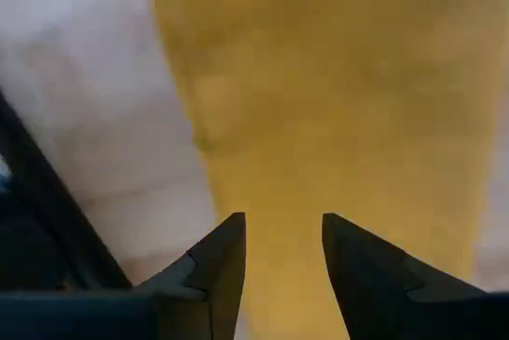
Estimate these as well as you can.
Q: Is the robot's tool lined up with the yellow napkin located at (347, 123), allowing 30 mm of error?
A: No
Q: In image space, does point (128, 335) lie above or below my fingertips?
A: Below
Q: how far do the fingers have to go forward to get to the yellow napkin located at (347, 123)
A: Around 39 mm
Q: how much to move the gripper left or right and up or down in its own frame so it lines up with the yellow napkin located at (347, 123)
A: 31 mm right, 30 mm up
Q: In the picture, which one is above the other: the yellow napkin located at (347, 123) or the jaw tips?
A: The yellow napkin located at (347, 123)
